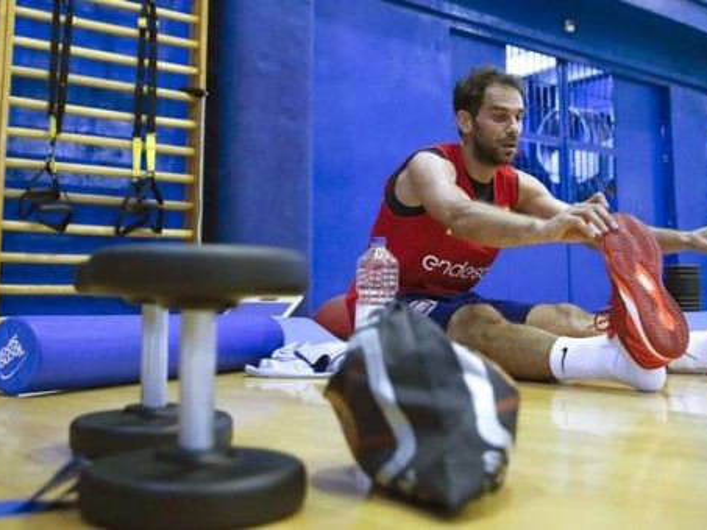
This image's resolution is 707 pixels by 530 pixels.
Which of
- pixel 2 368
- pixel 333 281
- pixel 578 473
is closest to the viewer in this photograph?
pixel 578 473

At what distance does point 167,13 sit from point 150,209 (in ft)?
3.19

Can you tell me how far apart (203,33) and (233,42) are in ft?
0.51

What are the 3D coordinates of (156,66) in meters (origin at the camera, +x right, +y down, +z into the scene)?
(-0.94, -0.95, 3.49)

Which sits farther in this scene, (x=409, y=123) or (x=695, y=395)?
(x=409, y=123)

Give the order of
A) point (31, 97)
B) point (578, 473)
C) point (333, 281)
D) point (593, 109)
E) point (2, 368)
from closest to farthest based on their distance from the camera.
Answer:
point (578, 473)
point (2, 368)
point (31, 97)
point (333, 281)
point (593, 109)

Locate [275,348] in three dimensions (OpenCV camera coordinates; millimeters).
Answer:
(-258, 276, 2416)

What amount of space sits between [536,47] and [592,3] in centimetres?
53

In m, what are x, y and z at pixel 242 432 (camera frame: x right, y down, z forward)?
(-0.18, 0.28, 1.21)

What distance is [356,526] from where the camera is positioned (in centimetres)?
69

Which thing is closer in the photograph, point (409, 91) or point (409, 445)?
point (409, 445)

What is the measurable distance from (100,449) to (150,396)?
0.09 m

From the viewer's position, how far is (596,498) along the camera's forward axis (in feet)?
2.58

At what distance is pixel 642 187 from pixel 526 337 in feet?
14.1

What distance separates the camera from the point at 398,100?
14.0 ft

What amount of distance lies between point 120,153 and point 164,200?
0.98ft

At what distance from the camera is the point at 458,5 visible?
462cm

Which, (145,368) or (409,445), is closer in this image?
(409,445)

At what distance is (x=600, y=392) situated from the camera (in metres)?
1.78

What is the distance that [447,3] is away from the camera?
15.0ft

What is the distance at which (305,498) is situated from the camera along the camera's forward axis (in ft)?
2.50

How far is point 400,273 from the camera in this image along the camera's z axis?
7.74ft

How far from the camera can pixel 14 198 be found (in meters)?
3.19
